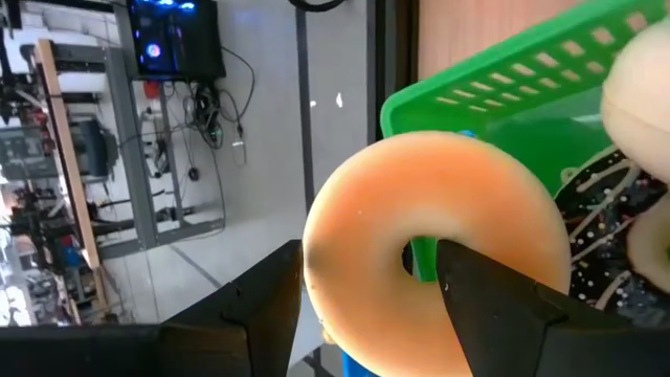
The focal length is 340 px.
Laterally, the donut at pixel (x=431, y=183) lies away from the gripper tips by 1.8 cm to the right.
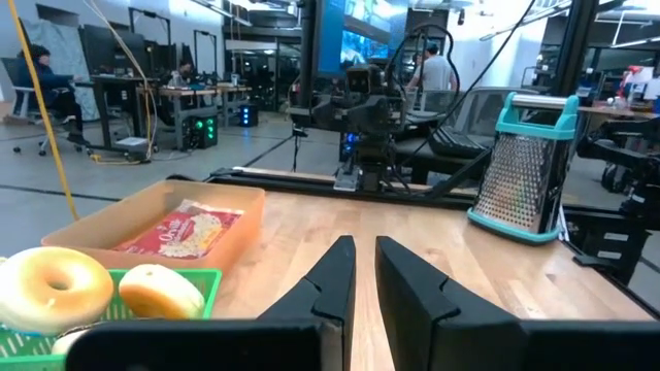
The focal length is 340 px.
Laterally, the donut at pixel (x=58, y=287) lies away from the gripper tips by 24.4 cm to the left.
